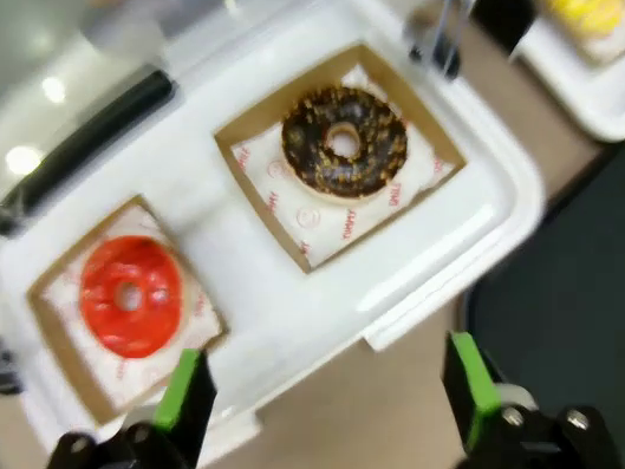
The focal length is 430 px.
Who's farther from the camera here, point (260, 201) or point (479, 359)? Point (260, 201)
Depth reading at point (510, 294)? 0.310 m
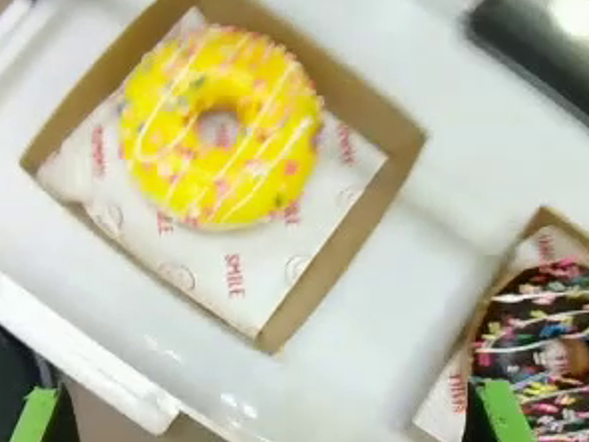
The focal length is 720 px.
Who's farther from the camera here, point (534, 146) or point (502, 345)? Point (534, 146)
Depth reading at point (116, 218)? 0.323 m
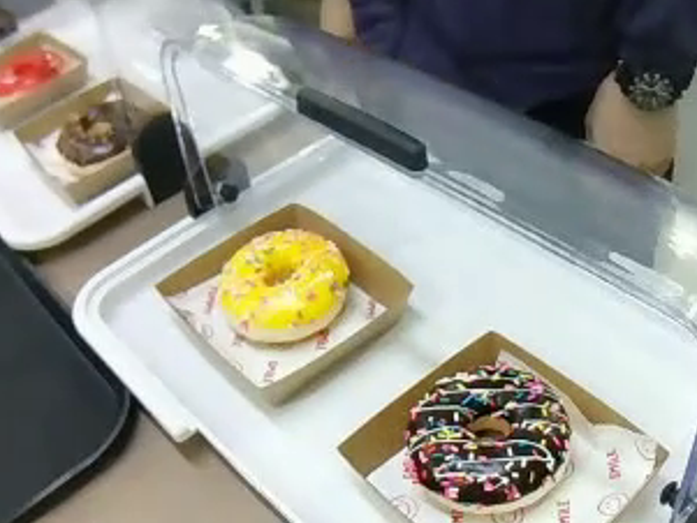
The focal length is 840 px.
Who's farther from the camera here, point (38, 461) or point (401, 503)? Point (38, 461)
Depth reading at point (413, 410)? 0.480 m
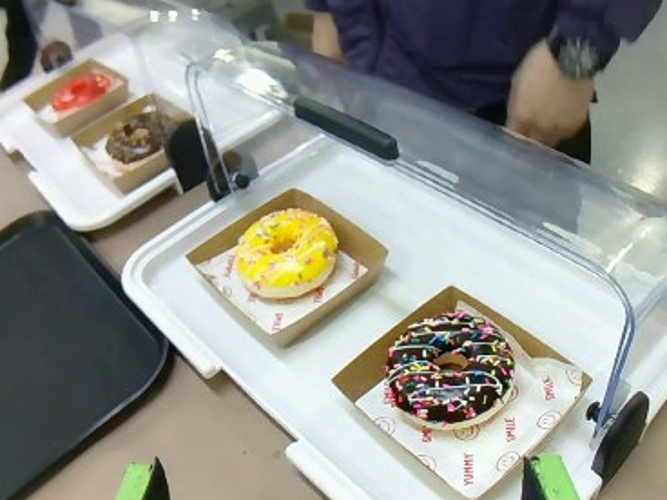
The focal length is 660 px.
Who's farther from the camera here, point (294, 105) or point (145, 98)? Point (145, 98)
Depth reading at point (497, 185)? 0.367 m
